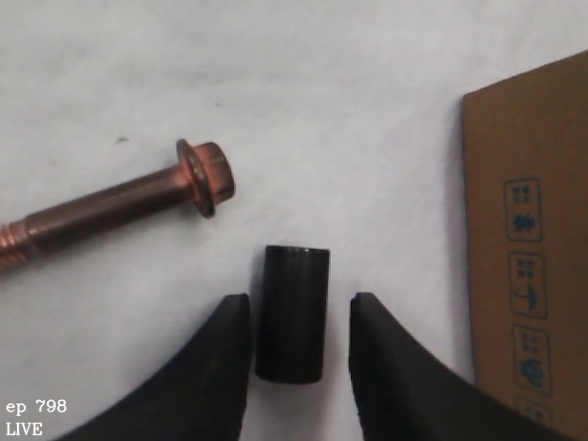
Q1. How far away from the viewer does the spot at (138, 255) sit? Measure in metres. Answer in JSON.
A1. {"result_m": 0.114}

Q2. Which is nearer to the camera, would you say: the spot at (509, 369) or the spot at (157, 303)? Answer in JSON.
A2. {"result": "spot at (157, 303)"}

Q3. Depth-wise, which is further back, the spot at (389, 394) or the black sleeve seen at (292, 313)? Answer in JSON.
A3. {"result": "black sleeve seen at (292, 313)"}

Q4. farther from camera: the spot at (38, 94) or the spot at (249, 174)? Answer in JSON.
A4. {"result": "spot at (249, 174)"}

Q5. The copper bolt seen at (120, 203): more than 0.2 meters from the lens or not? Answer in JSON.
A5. {"result": false}

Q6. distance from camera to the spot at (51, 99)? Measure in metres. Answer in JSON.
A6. {"result_m": 0.109}

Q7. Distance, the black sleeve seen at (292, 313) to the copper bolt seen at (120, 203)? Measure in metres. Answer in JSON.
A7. {"result_m": 0.050}

